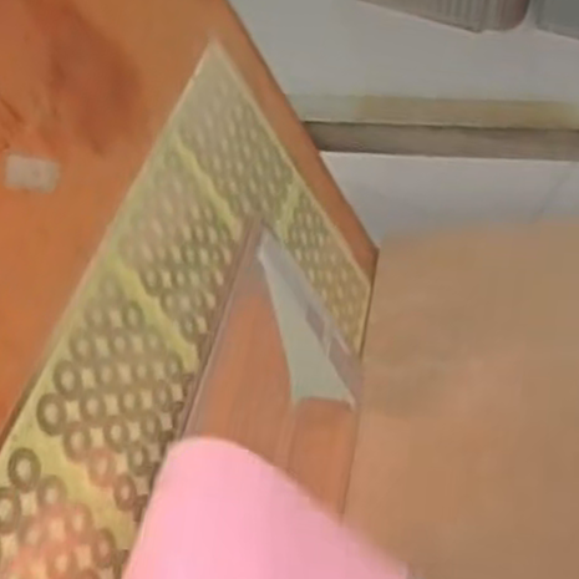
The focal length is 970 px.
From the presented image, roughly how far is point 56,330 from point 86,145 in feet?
0.42

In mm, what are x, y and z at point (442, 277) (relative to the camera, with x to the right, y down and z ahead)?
(138, -12, 875)

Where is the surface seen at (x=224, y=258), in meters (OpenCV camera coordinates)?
(-0.045, -0.022, 0.686)

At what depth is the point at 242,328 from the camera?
0.66m

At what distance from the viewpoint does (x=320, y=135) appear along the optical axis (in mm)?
885

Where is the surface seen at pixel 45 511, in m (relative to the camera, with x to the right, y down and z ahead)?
(-0.120, 0.108, 0.497)

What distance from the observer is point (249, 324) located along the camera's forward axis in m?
0.67

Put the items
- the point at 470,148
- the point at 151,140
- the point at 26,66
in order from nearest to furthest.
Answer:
the point at 26,66, the point at 151,140, the point at 470,148

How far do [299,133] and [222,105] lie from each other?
12.2 centimetres

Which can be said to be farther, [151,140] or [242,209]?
[242,209]

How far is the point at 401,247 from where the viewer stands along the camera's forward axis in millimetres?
943

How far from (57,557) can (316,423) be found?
27.2cm

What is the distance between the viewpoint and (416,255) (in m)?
0.92

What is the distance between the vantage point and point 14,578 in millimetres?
469

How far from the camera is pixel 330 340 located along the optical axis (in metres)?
0.78

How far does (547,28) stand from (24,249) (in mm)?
1417

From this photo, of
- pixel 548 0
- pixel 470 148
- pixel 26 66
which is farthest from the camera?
pixel 548 0

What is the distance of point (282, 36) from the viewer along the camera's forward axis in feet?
6.54

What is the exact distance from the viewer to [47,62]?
56.9 centimetres

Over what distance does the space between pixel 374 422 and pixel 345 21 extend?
1.30 meters

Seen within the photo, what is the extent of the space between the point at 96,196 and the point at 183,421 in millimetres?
146

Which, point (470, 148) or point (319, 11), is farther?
point (319, 11)

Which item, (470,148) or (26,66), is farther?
(470,148)
